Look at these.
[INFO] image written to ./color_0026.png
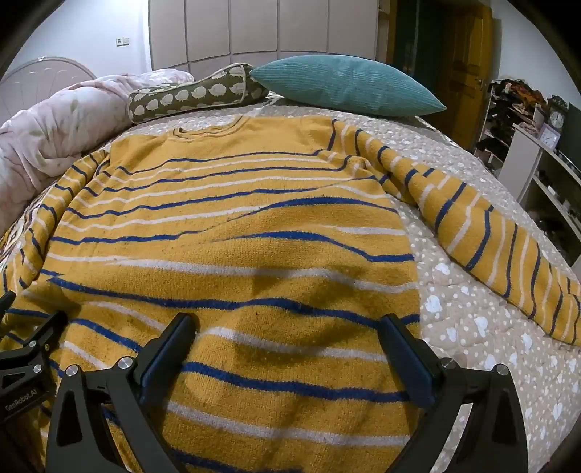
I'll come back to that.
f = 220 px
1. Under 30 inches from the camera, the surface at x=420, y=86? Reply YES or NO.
YES
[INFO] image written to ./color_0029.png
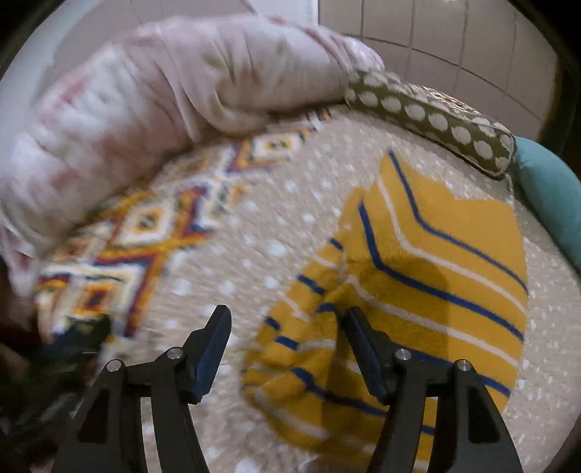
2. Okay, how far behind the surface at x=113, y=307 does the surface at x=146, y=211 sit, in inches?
3.2 inches
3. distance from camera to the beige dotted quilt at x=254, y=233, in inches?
8.9 inches
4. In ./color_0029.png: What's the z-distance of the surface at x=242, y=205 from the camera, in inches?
9.9 inches
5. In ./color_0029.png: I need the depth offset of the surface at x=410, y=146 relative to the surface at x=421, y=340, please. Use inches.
9.3 inches
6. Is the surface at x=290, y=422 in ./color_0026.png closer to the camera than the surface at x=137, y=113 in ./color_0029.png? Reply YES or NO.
YES
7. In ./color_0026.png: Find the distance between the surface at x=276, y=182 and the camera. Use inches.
7.2 inches
